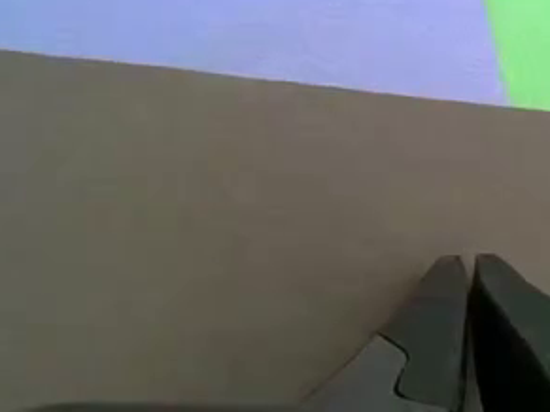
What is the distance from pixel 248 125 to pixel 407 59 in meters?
0.04

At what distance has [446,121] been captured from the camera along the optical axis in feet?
0.37

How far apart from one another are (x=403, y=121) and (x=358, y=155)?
1.2cm

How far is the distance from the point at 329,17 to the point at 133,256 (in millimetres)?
58

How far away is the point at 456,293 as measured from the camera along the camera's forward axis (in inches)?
3.37

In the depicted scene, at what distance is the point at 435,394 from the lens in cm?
5.9

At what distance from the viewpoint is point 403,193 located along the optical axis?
0.11m

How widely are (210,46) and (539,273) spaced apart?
7.4cm

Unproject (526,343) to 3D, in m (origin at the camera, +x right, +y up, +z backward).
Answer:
(0.029, -0.016, -0.068)

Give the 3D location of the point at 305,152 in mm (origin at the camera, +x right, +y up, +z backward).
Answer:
(6, 10, -111)

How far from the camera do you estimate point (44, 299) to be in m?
0.10

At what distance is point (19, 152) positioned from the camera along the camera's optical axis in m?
0.11

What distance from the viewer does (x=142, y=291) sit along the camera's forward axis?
0.10 metres

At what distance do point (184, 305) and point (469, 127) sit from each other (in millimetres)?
61

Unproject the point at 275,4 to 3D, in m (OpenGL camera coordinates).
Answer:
(0.000, 0.039, -0.119)

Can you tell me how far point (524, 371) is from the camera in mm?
67

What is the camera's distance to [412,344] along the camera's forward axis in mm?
70

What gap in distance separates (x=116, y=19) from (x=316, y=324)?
6.6 centimetres
